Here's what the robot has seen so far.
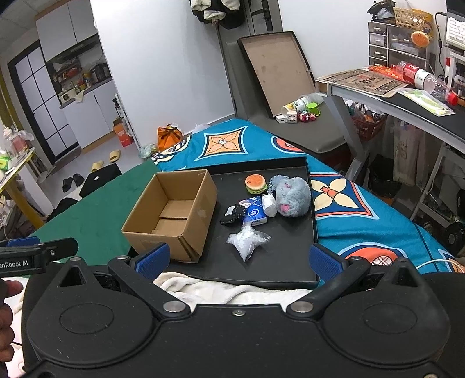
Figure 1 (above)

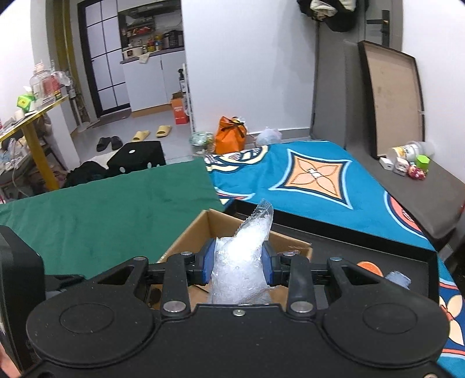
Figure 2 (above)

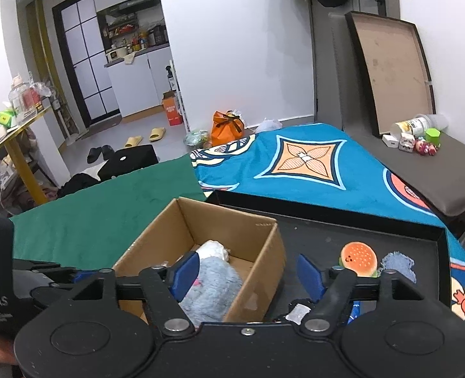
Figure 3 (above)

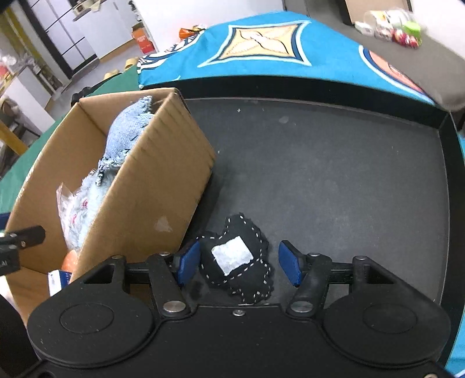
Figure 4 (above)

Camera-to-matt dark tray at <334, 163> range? Estimated at 17.9 cm.
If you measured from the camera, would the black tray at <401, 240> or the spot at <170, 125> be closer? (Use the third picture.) The black tray at <401, 240>, I think.
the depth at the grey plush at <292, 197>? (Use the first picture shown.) 42.5 cm or so.
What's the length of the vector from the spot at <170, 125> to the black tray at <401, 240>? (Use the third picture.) It's about 207.1 cm.
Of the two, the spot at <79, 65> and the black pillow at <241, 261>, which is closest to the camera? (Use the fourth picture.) The black pillow at <241, 261>.
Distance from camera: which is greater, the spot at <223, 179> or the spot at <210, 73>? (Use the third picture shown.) The spot at <210, 73>, it's more distant.
